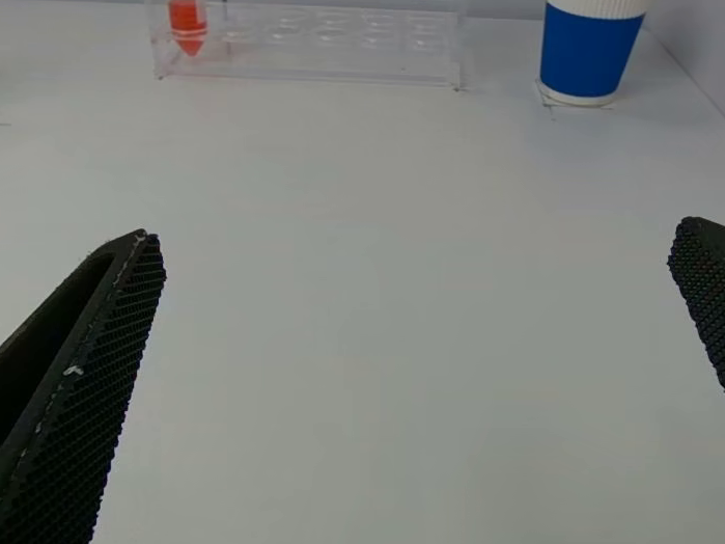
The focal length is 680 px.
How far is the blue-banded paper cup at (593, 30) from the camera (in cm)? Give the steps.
Actual size ≈ 6.4 cm
Edges: (544, 25), (636, 36)
Size in pixels = √((636 - 544)² + (36 - 25)²) = 93 px
Depth = focal length · actual size / size in pixels = 680 · 6.4 / 93 = 46.8 cm
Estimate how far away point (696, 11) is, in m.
0.55
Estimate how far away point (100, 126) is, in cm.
45.5
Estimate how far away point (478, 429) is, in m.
0.27
